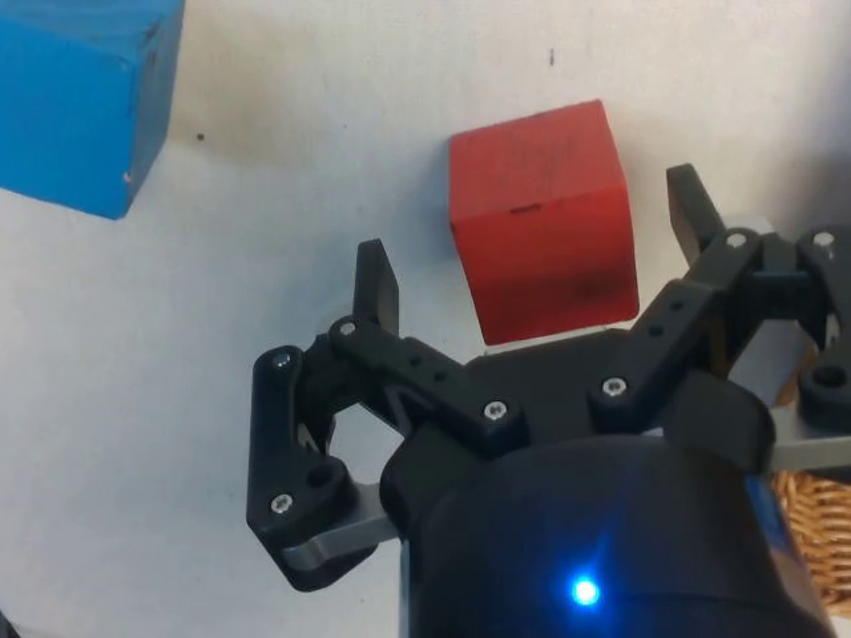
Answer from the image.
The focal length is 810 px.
How wide is the red cube @ (539,217), so I know how far to open the claw in inches?
Answer: approx. 1.9 inches
longest dimension the red cube @ (539,217)
Report lengths in inches.
Answer: approx. 2.7 inches
need distance the blue cube @ (81,101) to the red cube @ (539,217)
Report lengths in inches.
Answer: approx. 4.7 inches
Estimate the camera's range to the blue cube @ (81,101). Report lengths in inches.
Answer: approx. 7.9 inches
